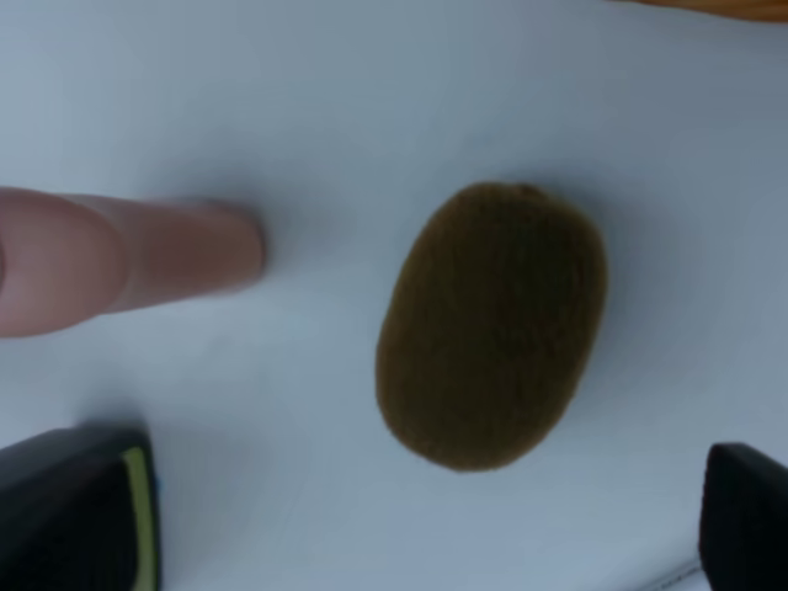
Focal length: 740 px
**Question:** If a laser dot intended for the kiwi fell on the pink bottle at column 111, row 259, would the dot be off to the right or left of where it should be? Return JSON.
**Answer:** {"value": "left"}

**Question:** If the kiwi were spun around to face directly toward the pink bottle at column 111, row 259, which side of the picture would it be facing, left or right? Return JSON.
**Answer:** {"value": "left"}

